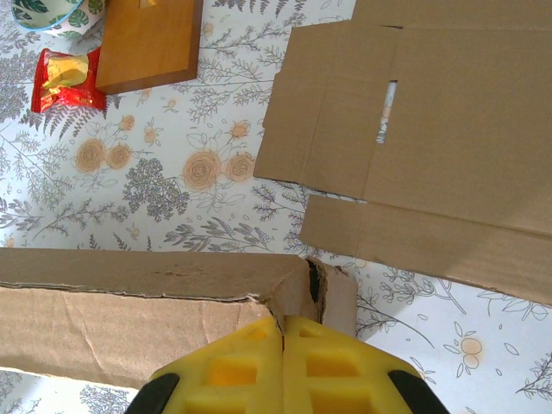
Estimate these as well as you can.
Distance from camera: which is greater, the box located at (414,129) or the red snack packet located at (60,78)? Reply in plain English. The red snack packet is further.
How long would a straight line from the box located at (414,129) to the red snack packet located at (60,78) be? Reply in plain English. They're about 15.4 in apart.
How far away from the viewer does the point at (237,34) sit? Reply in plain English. Around 13.9 in.
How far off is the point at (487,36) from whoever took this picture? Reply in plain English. About 10.8 in from the camera.
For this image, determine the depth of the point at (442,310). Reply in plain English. About 9.6 in from the camera.
